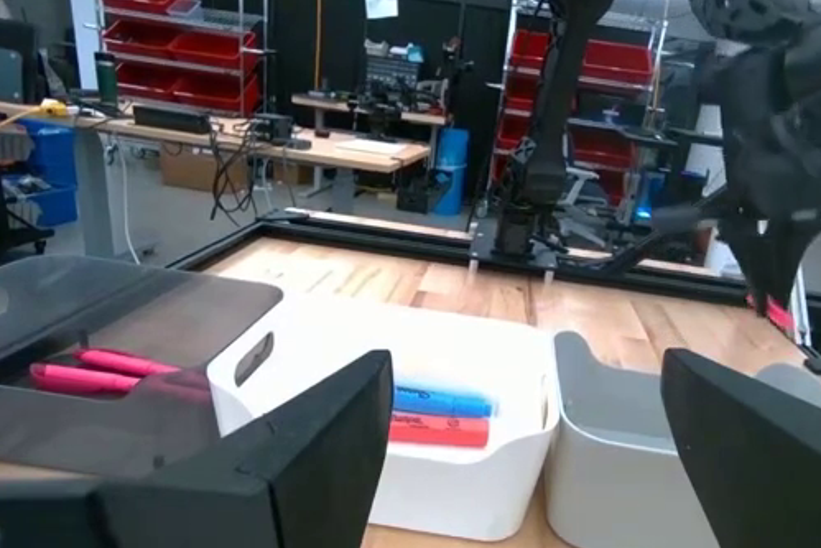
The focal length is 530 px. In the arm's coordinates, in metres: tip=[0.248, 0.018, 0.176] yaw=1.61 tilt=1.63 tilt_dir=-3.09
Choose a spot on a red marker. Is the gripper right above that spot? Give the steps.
Red marker: at (106, 359)
Going straight down, the gripper lands: below the picture
Gap right in the picture: about -0.275 m
Gap up in the picture: about 0.261 m
Picture right, in the arm's axes = (cos(yaw), sin(yaw)) = (cos(1.61), sin(1.61)) = (-0.039, 0.999)
Picture up, in the arm's axes = (-sin(yaw), cos(yaw)) = (-0.999, -0.039)
Move = gap right * picture right + gap up * picture up = -0.275 * (-0.039, 0.999) + 0.261 * (-0.999, -0.039) = (-0.250, -0.285) m
New position = tip + move = (0.248, 0.018) + (-0.250, -0.285) = (-0.002, -0.267) m
Length of the move = sqrt((-0.250)^2 + (-0.285)^2) = 0.379 m
Lined up (within 0.02 m)? 0.379 >= 0.02, so no
